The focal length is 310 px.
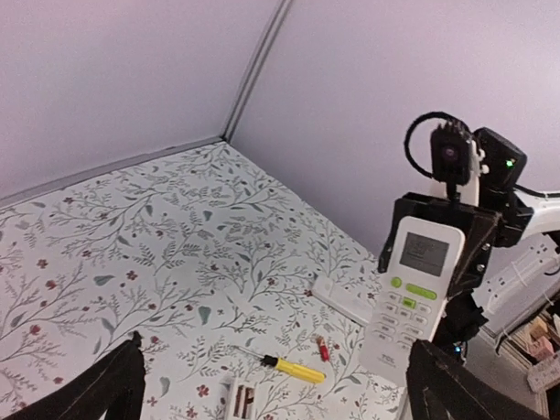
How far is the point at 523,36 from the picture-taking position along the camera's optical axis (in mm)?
468

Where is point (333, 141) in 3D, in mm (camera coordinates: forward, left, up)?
(784, -138, 176)

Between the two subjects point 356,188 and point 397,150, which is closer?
point 397,150

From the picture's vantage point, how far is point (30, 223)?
39.3cm

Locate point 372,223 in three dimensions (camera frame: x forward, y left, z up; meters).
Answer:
(0.796, -0.244, -0.036)

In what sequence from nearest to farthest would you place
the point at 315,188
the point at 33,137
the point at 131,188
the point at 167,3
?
1. the point at 33,137
2. the point at 167,3
3. the point at 131,188
4. the point at 315,188

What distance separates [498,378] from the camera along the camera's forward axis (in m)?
0.584

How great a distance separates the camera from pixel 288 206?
76.3 cm

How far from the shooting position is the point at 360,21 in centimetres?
64.5

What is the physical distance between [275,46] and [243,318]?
2.268 ft

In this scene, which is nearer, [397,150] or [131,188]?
[131,188]

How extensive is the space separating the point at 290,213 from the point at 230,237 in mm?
198

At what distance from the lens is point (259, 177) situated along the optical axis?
2.650ft

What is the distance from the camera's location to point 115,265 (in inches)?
16.82

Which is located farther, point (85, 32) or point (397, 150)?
point (397, 150)

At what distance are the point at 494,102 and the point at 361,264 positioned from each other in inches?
19.30

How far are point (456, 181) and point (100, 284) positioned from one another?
0.459 metres

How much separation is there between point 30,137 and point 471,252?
0.621 m

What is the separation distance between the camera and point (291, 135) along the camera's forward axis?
2.749 feet

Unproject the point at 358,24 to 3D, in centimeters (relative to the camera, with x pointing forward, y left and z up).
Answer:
(65.0, -19.2, 44.9)

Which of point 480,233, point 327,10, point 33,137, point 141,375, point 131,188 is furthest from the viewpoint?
point 327,10

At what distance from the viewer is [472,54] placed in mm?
545

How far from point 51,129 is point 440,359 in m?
0.592
